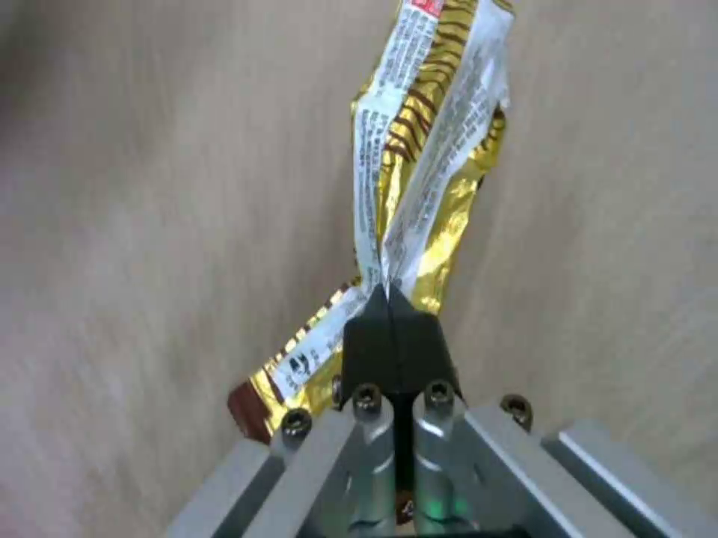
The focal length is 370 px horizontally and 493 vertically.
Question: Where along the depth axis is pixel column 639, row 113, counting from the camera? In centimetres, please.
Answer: It's about 23.4 centimetres away.

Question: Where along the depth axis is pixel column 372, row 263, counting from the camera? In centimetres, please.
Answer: It's about 13.1 centimetres away.

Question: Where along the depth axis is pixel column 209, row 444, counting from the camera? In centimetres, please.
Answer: It's about 20.8 centimetres away.

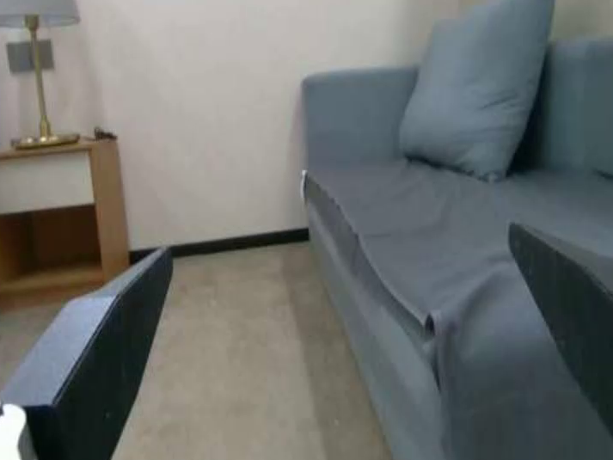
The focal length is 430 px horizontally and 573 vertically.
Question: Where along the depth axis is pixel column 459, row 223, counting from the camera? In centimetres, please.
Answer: It's about 82.9 centimetres away.

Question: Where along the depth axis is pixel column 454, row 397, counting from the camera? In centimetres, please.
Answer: It's about 46.1 centimetres away.

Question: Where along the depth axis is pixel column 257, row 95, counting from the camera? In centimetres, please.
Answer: It's about 189.2 centimetres away.

